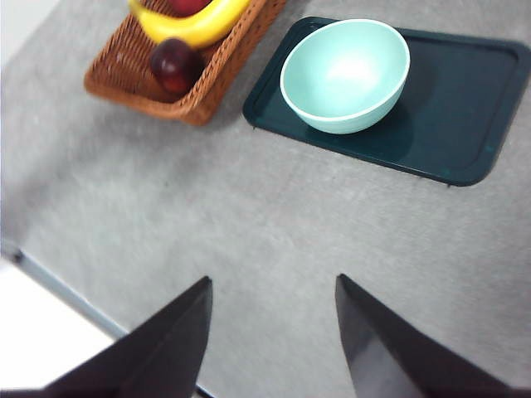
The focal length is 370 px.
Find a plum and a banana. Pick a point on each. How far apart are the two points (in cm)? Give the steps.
Plum: pixel (175, 65), depth ~ 43.9 cm
Banana: pixel (195, 27), depth ~ 47.4 cm
Offset in the image plane ~ 6.2 cm
Depth offset = 47.4 - 43.9 = 3.5 cm
Straight-line distance = sqrt(offset in the image plane**2 + depth offset**2) = sqrt(6.2**2 + 3.5**2) = 7.1 cm
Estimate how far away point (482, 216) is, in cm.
31.3
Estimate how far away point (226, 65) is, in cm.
44.6
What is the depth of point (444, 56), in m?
0.39
